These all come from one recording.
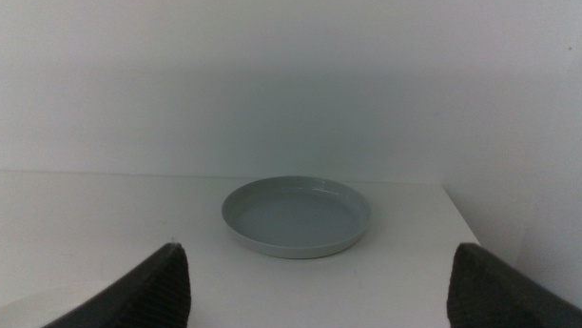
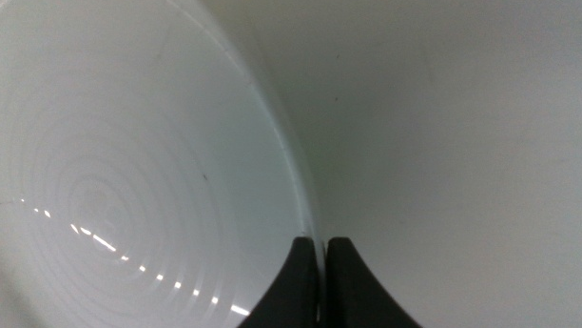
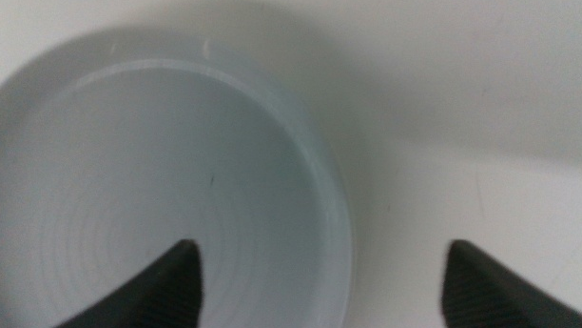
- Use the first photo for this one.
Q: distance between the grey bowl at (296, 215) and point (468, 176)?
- 286 millimeters
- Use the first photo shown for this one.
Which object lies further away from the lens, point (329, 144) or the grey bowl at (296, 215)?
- Point (329, 144)
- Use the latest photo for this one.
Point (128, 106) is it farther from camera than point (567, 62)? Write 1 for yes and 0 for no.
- 1
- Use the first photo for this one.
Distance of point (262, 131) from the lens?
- 636 millimeters
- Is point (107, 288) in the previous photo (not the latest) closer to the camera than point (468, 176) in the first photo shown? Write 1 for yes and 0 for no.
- 1
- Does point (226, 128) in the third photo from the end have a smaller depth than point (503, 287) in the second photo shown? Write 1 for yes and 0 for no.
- 0
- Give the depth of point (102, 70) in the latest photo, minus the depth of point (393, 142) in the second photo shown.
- 45 millimeters
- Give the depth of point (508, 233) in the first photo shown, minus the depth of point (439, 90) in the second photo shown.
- 544 millimeters
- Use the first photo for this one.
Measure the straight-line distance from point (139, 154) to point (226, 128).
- 142 millimeters
